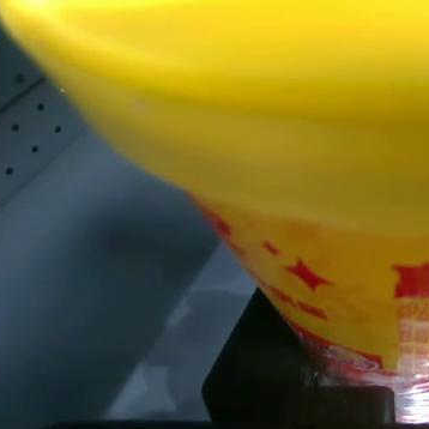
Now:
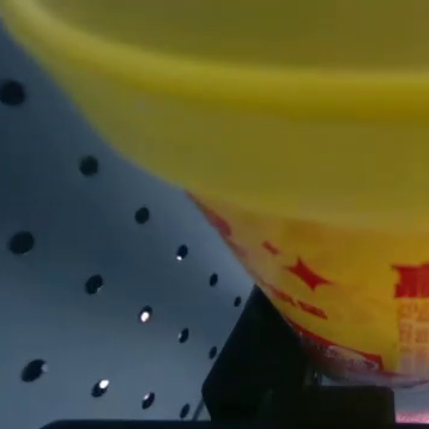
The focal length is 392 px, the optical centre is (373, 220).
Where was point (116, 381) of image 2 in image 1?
out of view
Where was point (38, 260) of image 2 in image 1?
out of view
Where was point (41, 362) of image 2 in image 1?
out of view
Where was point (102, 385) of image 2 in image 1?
out of view
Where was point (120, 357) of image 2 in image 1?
out of view
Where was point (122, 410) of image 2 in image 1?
out of view
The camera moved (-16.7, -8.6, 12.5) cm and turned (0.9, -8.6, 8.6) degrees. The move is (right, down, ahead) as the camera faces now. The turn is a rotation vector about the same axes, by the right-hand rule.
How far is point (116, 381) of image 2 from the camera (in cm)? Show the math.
Match in image 1: out of view, so can't triangulate
Depth by eye ≈ 12.1 cm
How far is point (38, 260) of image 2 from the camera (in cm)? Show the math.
Match in image 1: out of view, so can't triangulate
Depth by eye ≈ 9.2 cm
